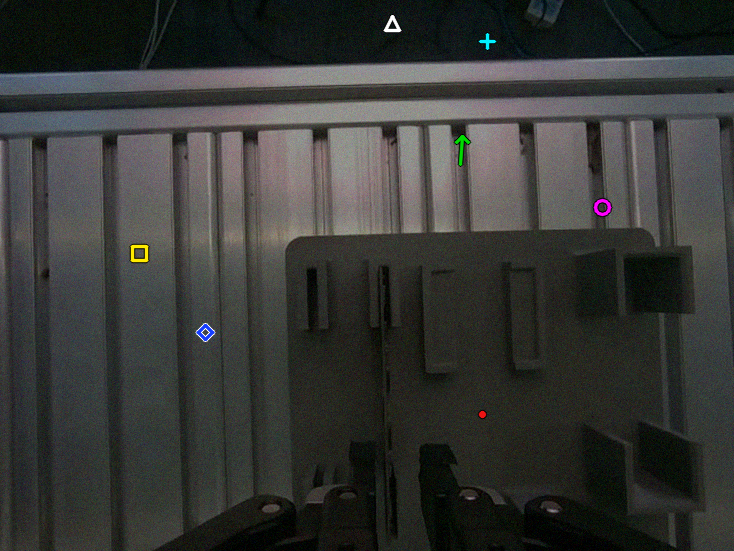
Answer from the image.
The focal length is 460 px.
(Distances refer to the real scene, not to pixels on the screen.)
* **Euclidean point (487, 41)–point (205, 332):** 44in
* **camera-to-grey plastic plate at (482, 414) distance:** 10in
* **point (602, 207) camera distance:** 10in
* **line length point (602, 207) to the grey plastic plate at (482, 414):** 5in
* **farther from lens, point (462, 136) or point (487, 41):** point (487, 41)
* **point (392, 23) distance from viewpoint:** 43in
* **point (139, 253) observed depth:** 10in
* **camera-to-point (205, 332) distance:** 10in
